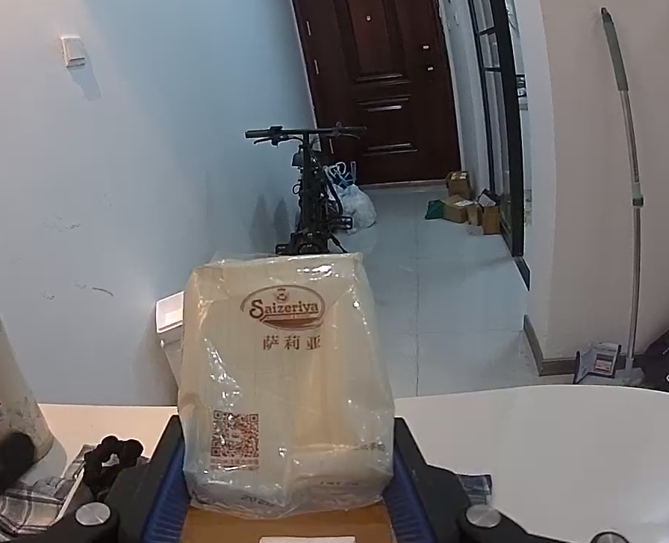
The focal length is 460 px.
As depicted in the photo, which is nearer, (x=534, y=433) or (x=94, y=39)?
(x=534, y=433)

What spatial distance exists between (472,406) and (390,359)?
4.443ft

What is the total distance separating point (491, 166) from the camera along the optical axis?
2.650 meters

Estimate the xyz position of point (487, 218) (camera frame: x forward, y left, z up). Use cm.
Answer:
(269.2, -94.0, 32.9)

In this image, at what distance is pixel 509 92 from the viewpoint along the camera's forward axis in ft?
6.660

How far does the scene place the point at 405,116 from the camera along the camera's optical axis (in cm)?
370.7

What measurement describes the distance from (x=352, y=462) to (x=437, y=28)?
394.1cm

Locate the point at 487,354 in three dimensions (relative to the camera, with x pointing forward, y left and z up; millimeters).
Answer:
(1646, -583, -302)

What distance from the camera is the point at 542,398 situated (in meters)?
0.378

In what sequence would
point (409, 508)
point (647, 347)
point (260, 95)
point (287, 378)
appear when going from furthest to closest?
point (260, 95) > point (647, 347) > point (287, 378) > point (409, 508)

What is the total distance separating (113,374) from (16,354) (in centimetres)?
35.4

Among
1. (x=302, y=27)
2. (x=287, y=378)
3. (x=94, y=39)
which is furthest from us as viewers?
(x=302, y=27)

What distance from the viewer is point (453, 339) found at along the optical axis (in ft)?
5.825

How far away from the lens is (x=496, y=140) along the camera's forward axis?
2.452m

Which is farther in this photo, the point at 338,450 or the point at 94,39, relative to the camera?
the point at 94,39

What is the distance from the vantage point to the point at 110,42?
3.846ft

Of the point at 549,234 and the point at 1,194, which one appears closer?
the point at 1,194

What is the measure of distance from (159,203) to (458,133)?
9.655 ft

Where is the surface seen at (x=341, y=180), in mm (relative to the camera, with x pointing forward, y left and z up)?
(2855, -50, 570)

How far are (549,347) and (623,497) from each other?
126.4 cm

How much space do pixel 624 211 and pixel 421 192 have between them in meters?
2.542

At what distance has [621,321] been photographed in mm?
1289

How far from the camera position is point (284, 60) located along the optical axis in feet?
10.060
